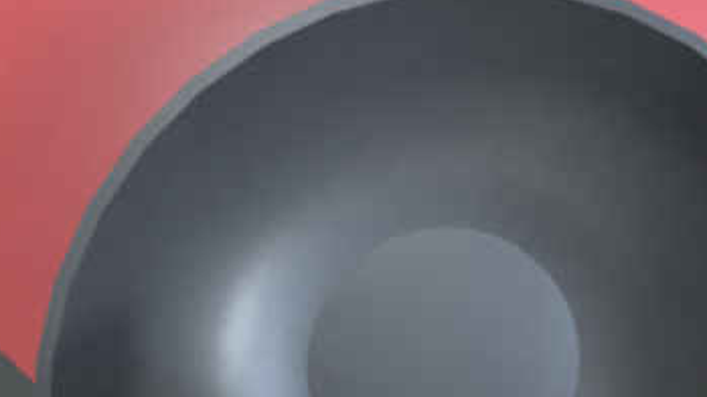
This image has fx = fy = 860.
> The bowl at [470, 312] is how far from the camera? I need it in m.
0.228 meters.
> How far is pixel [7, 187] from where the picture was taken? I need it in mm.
About 224 millimeters from the camera.
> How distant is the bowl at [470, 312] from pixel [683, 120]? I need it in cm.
Roughly 7.4 centimeters in a straight line.
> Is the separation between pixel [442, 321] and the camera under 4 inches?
no
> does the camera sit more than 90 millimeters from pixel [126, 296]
yes
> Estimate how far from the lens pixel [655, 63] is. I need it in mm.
188 millimeters.
